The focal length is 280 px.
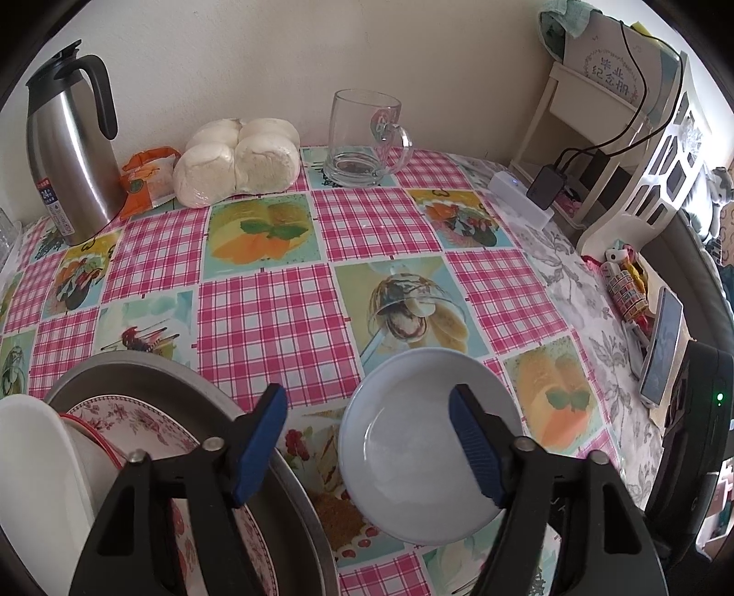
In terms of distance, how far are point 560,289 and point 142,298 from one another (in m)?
0.477

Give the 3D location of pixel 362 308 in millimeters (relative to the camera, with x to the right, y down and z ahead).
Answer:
(-3, -5, 236)

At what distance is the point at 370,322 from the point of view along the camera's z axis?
0.757 feet

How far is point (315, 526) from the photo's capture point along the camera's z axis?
0.322ft

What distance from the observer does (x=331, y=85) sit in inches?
12.95

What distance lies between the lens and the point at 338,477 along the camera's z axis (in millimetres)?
166

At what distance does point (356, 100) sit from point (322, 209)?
15.7cm

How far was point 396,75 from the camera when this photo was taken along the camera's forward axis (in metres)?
0.333

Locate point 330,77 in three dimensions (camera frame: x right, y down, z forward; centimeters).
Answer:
(-5.4, -36.8, 31.7)

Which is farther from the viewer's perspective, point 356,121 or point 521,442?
point 356,121

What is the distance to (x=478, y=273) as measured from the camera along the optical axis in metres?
0.283

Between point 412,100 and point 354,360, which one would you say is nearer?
point 354,360

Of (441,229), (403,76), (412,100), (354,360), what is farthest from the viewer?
(412,100)

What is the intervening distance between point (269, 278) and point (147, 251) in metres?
0.154

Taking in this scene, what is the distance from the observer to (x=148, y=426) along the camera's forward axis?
0.380ft

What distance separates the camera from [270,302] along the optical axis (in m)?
0.226

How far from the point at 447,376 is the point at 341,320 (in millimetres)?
99
